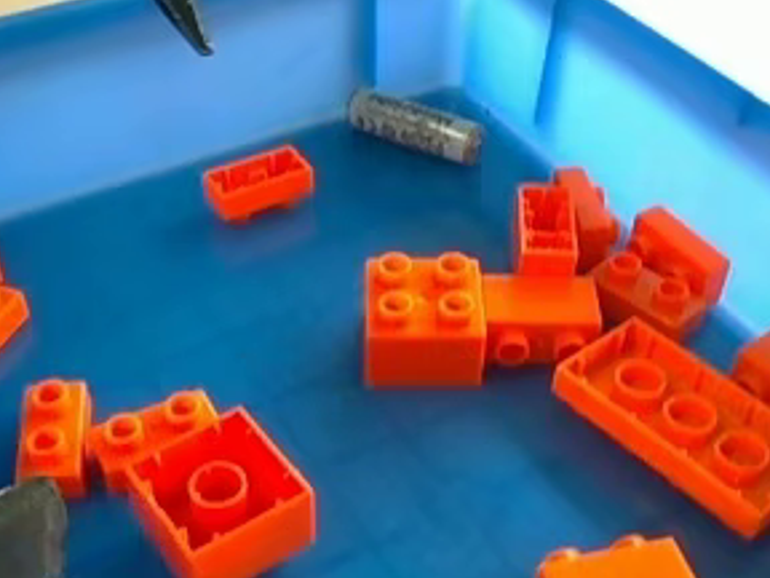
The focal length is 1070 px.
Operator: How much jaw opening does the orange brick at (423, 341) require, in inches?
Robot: About 1.2 inches
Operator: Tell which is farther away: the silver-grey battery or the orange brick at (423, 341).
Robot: The silver-grey battery
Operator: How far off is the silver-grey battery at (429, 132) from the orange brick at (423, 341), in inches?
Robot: About 3.8 inches
